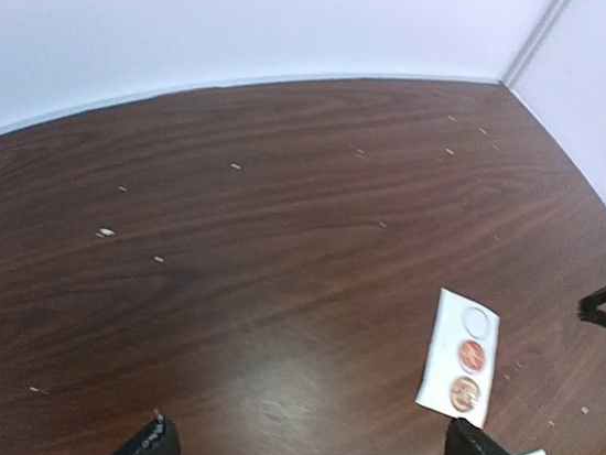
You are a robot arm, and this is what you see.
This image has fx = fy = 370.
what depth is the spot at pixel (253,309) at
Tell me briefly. Maybe 0.279 m.
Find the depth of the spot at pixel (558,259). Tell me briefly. Close to 0.395 m.
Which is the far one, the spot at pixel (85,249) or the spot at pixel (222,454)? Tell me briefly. The spot at pixel (85,249), I'd say.
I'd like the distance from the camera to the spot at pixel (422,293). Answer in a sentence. The depth is 0.321 m.
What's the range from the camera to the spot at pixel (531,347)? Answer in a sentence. That's 0.313 m.
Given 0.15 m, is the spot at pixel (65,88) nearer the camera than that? no
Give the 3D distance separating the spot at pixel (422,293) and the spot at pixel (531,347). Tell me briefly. 0.137 m or so.
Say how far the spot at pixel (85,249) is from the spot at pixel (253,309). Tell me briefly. Roughly 0.151 m in a straight line.
